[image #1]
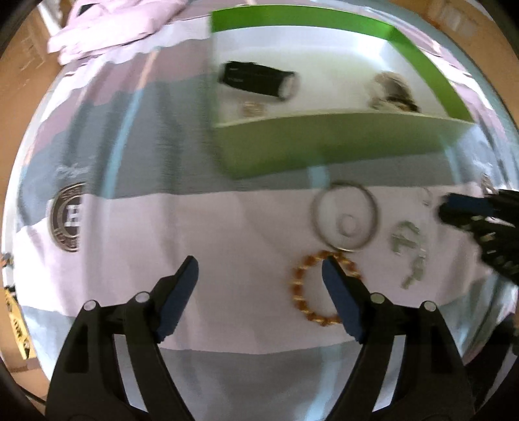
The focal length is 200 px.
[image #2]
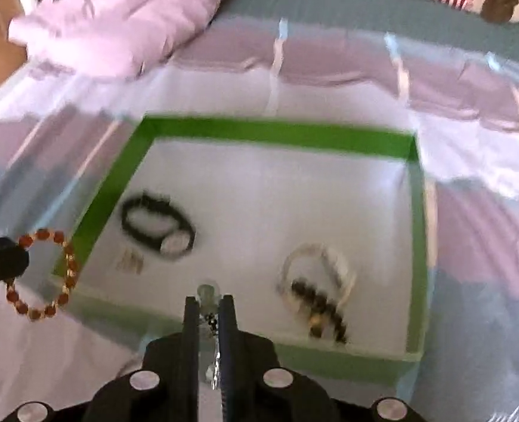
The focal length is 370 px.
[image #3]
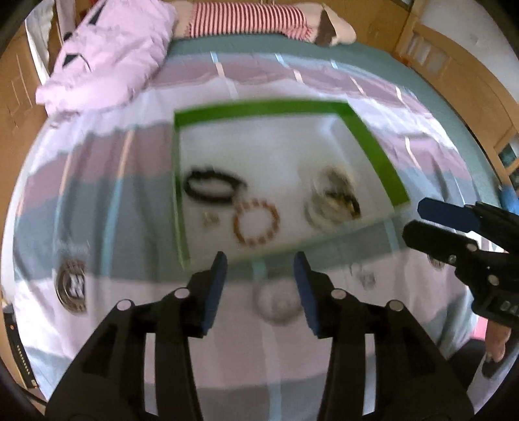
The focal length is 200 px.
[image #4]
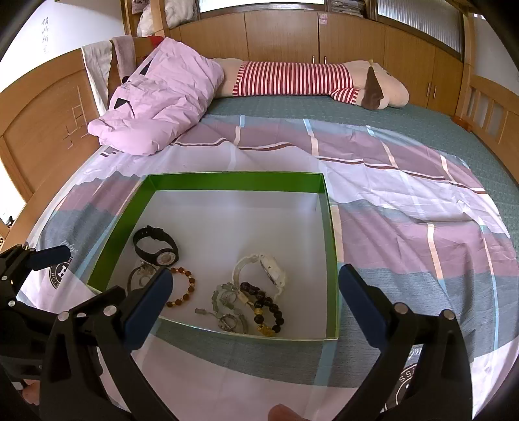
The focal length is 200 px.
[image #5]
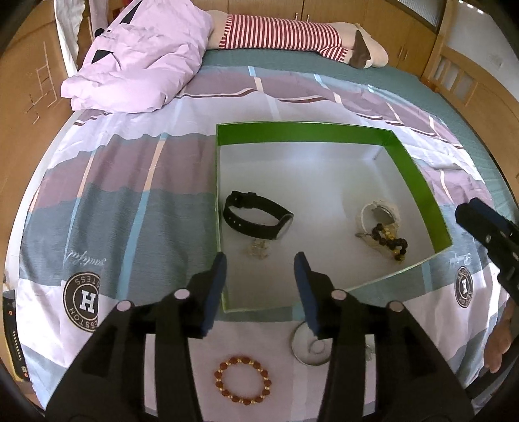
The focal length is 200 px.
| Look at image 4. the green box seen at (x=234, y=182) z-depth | 28.8 centimeters. |
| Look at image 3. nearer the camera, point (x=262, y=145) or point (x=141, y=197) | Point (x=141, y=197). |
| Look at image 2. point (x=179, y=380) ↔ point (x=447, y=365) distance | 25.8 centimeters. |
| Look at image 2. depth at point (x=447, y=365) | 25.1 centimeters. |
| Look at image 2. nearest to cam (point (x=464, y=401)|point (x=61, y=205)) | Point (x=464, y=401). |
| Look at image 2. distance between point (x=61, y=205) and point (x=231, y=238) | 22.0 centimeters. |
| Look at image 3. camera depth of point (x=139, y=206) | 24.2 centimeters. |
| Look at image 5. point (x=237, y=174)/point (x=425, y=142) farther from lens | Point (x=425, y=142). |
